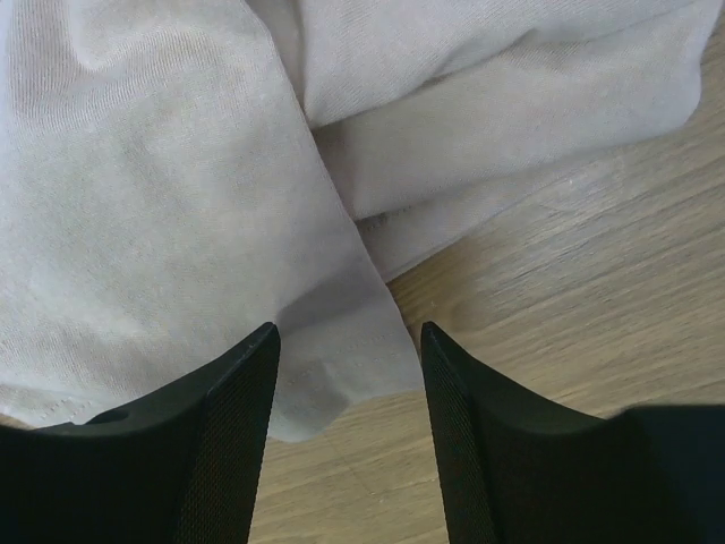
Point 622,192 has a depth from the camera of 0.137 m.
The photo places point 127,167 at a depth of 0.119 m.
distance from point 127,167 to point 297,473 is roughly 0.141 m
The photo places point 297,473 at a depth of 0.192 m.
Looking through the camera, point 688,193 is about 0.136 m away.
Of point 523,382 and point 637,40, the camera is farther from point 523,382.
